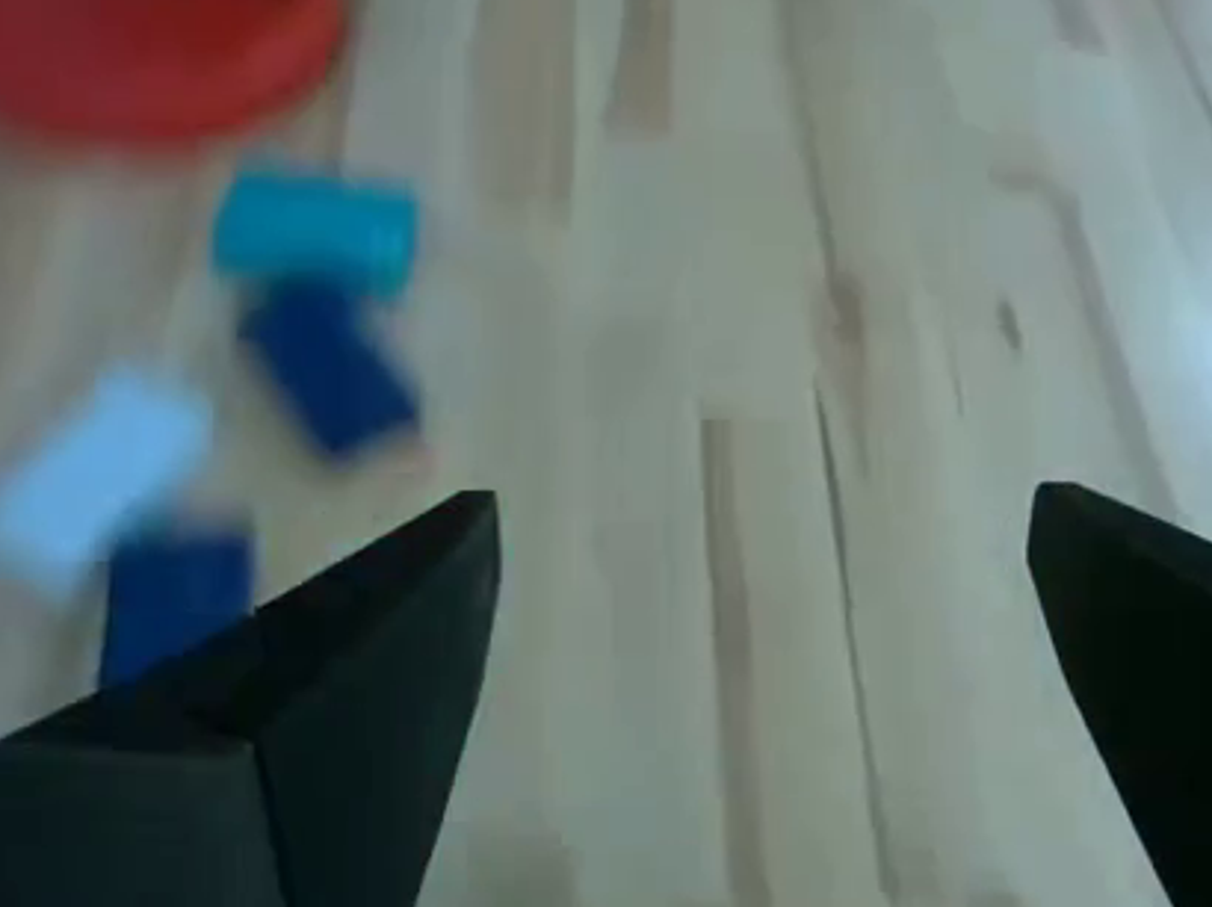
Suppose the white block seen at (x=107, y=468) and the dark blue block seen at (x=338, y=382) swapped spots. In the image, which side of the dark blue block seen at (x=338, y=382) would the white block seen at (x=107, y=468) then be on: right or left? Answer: right
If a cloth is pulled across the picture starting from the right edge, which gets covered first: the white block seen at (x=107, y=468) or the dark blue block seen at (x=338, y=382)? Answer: the dark blue block
